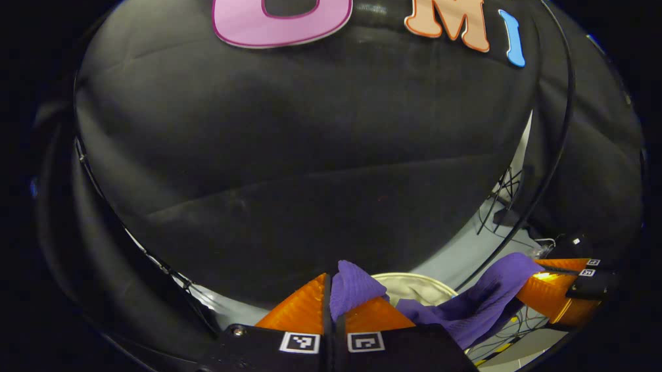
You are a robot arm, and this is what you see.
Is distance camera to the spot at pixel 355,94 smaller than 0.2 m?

No

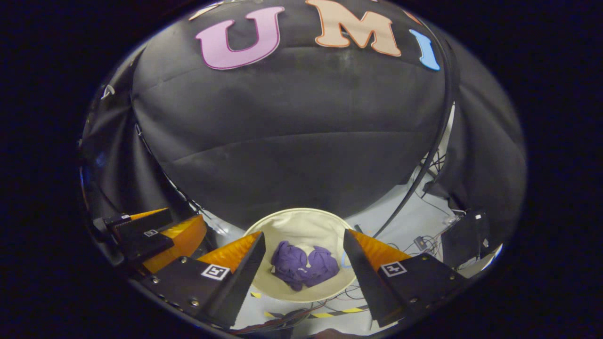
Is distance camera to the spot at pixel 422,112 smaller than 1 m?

Yes

